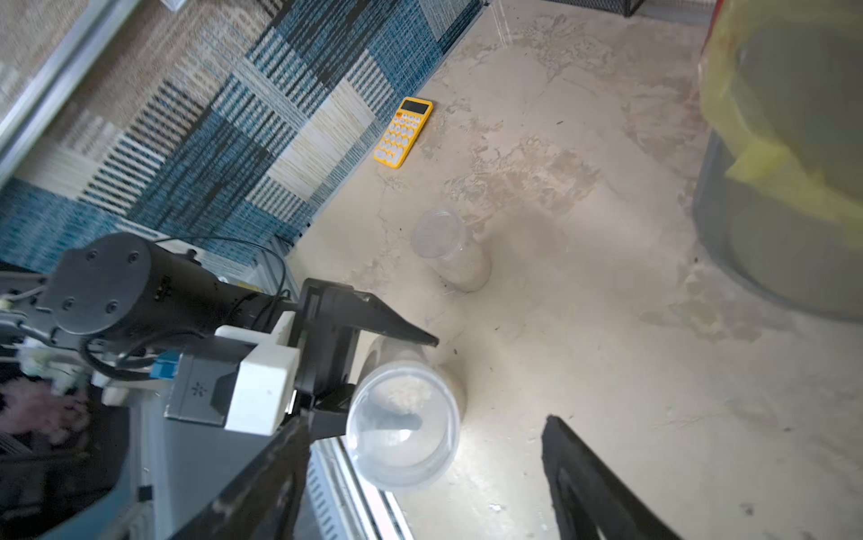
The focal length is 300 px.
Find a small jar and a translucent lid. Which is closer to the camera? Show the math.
Small jar: pixel (445, 244), depth ≈ 34.3 cm
Translucent lid: pixel (402, 417), depth ≈ 14.5 cm
Compare the depths: 14.5 < 34.3
Closer to the camera: translucent lid
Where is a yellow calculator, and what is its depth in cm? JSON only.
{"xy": [415, 109], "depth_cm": 61.1}
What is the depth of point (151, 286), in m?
0.165
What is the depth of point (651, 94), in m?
0.407
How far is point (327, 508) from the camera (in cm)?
44.2
